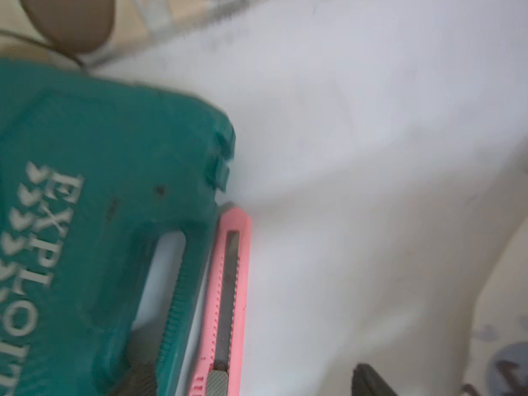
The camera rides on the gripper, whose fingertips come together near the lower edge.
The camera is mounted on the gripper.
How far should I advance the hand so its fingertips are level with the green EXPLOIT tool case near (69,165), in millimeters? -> Approximately 101 millimeters.
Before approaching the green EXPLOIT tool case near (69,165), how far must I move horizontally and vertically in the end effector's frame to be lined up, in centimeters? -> You'd move 10.8 centimeters to the left and 3.7 centimeters up.
